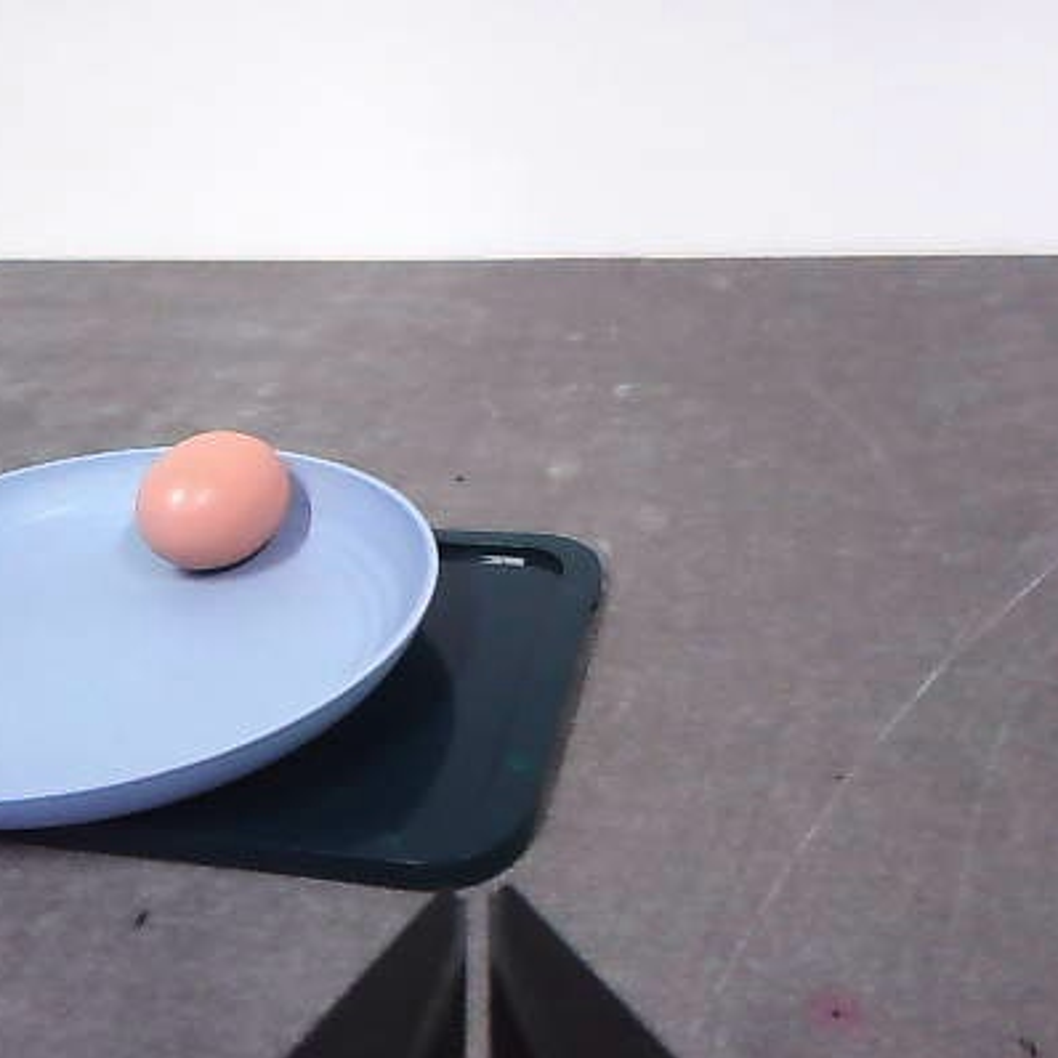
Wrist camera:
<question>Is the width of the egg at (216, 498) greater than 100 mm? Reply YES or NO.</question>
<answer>NO.</answer>
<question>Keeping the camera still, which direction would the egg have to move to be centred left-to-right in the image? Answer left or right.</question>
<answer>Right.</answer>
